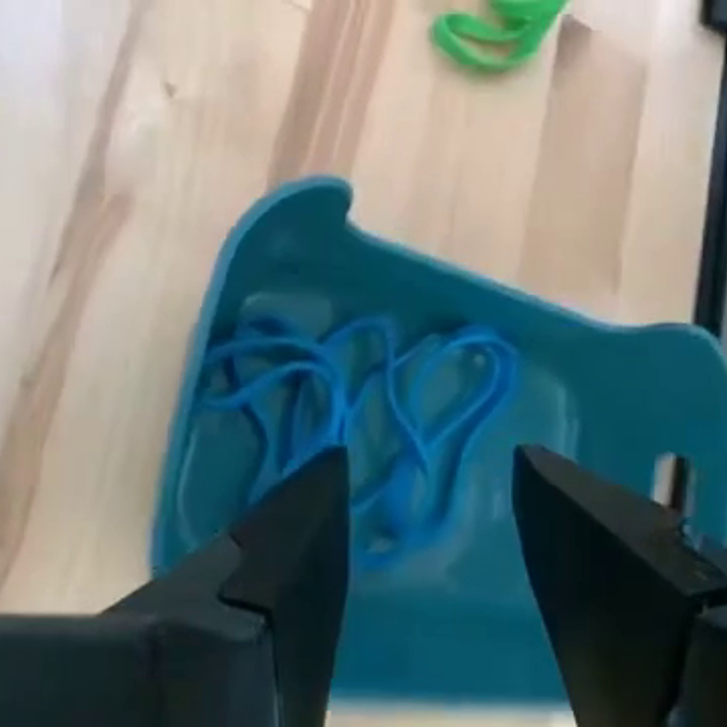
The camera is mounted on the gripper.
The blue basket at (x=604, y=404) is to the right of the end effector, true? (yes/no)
Yes
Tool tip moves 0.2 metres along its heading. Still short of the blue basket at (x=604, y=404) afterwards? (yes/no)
No
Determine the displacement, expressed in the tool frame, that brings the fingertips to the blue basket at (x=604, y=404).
Right by 0.068 metres; down by 0.030 metres; forward by 0.105 metres
